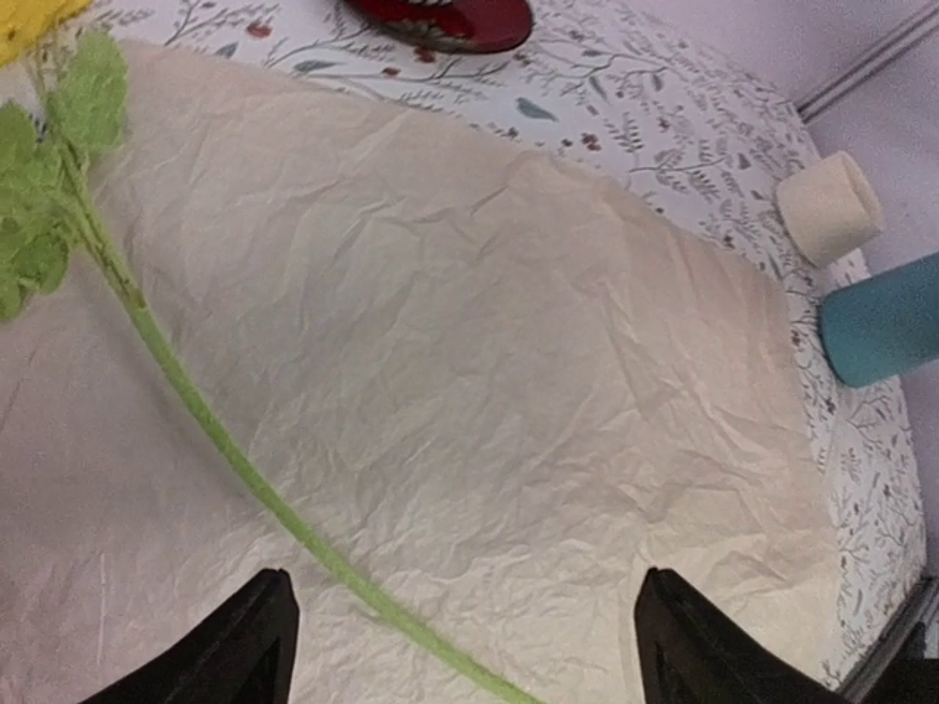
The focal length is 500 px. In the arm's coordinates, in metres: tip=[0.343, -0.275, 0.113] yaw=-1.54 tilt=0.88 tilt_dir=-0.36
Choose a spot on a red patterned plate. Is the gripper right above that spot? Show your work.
Red patterned plate: pixel (442, 25)
Spot straight below the gripper: (356, 559)
Error right in the picture ≈ 0.025 m
Error up in the picture ≈ 0.318 m
Picture right, in the arm's axes = (cos(yaw), sin(yaw)) = (cos(-1.54), sin(-1.54)) = (0.031, -1.000)
Picture up, in the arm's axes = (-sin(yaw), cos(yaw)) = (1.000, 0.031)
Move = error right × picture right + error up × picture up = 0.025 × (0.031, -1.000) + 0.318 × (1.000, 0.031) = (0.319, -0.015) m
New position = tip + move = (0.343, -0.275) + (0.319, -0.015) = (0.662, -0.290) m
Length of the move = √(0.319² + (-0.015)²) = 0.319 m
Lined up (within 0.02 m)? 0.319 ≥ 0.02, so no
